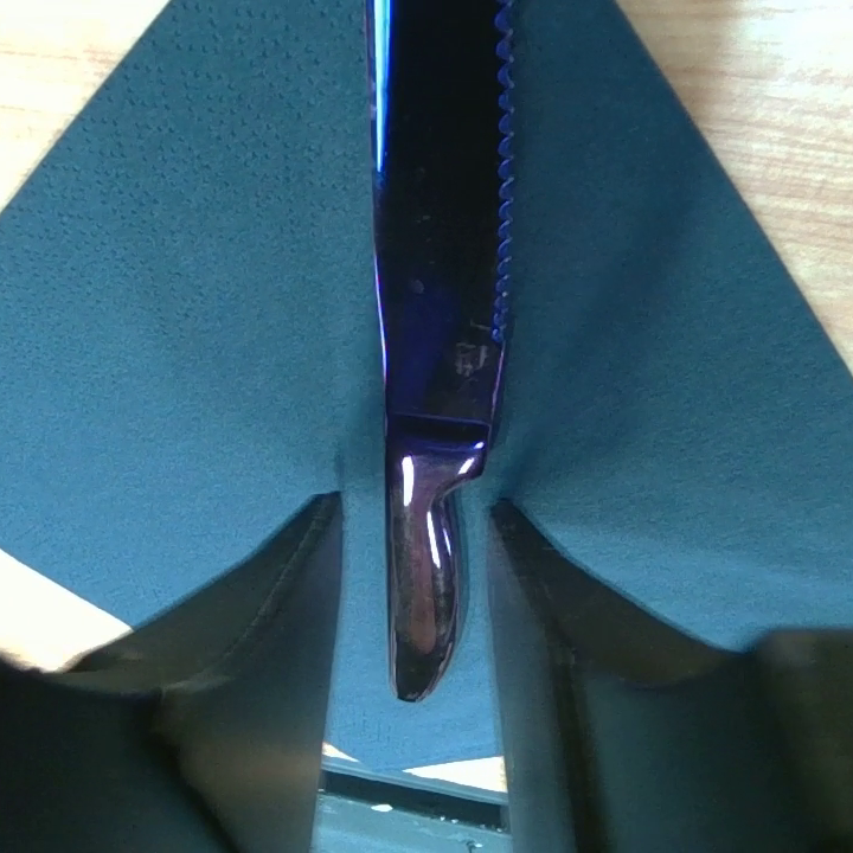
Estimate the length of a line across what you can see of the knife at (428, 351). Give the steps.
Physical size ≈ 1.9 cm
Edge pixels: (382, 351), (505, 351)
Apparent size = 505 - 382 = 123 px
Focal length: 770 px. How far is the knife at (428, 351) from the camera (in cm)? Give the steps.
Depth = focal length * physical size / apparent size = 770 * 1.9 / 123 = 11.9 cm
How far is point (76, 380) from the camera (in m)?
0.15
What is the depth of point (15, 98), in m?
0.11
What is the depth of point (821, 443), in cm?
12.6
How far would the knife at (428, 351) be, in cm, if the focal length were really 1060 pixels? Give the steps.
Depth = focal length * physical size / apparent size = 1060 * 1.9 / 123 = 16.4 cm
